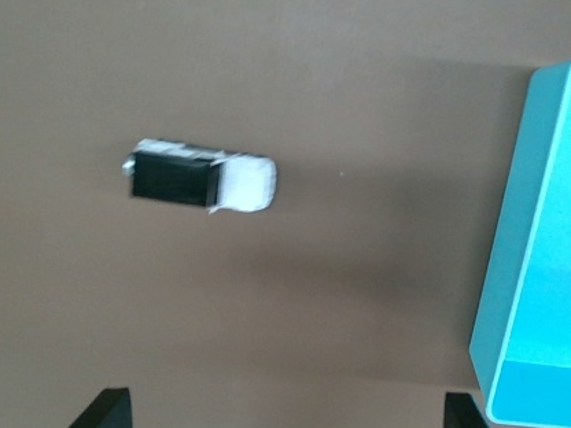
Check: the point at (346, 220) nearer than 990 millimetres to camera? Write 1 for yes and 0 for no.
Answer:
1
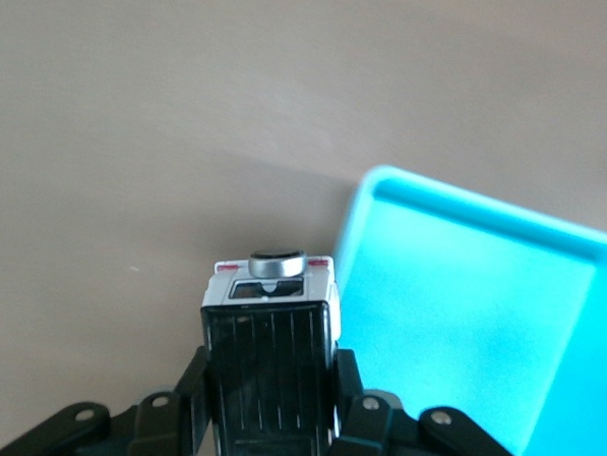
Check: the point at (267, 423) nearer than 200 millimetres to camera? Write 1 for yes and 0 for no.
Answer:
1
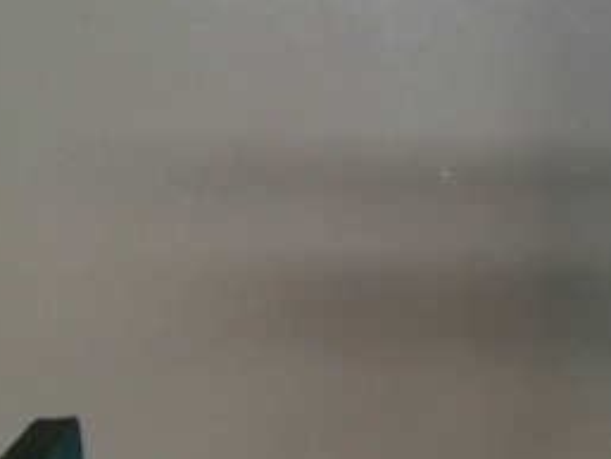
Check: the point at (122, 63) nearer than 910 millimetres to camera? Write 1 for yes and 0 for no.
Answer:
1
